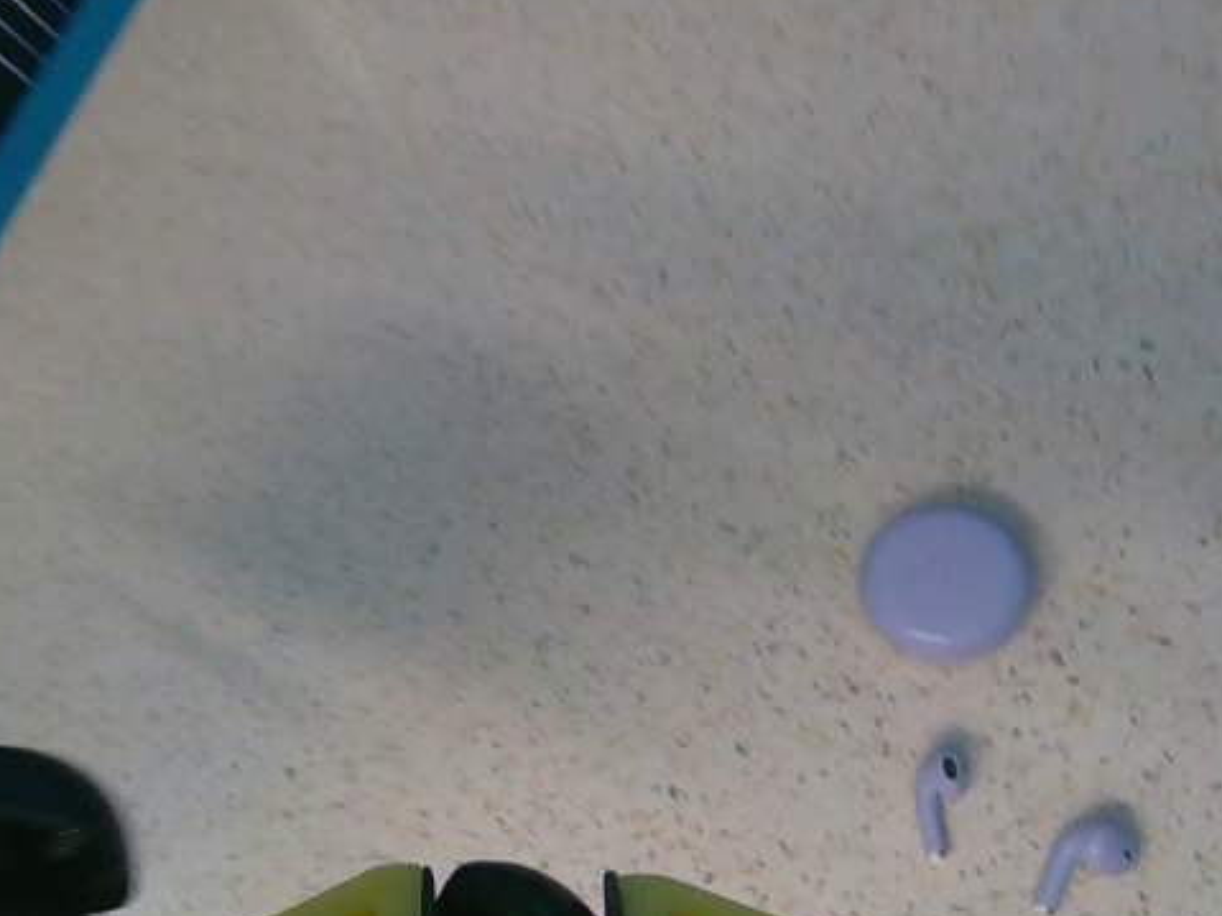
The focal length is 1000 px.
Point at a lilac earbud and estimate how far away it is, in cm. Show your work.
Pixel: (1100, 843)
Opposite edges: (1041, 878), (1135, 827)
Apparent size = √((1135 − 1041)² + (878 − 827)²) = 107 px
Actual size ≈ 2.8 cm
Distance = focal length × actual size / apparent size = 1000 × 2.8 / 107 = 26.2 cm
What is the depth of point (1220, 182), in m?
0.319
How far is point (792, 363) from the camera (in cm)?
36.2
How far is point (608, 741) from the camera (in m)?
0.346
